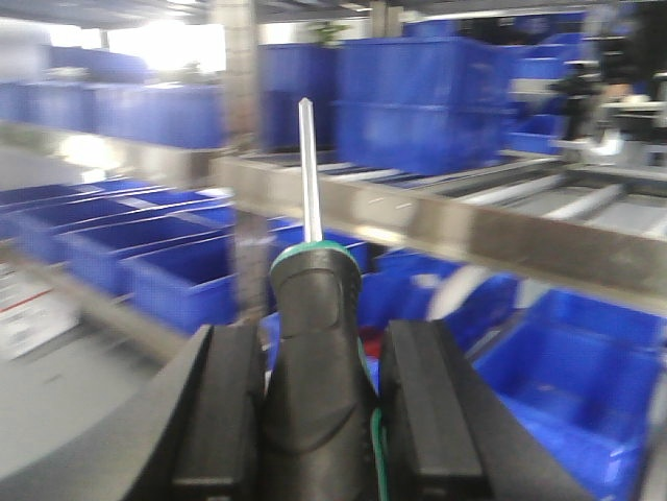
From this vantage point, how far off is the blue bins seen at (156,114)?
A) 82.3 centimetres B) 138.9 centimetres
B
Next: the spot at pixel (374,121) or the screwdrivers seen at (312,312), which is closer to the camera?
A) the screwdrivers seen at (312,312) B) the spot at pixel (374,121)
A
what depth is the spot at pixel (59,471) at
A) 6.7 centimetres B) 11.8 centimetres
A
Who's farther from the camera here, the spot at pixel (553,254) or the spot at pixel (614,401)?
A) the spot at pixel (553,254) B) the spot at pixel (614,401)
B
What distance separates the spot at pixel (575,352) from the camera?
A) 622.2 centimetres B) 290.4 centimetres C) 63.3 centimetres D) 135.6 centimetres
D
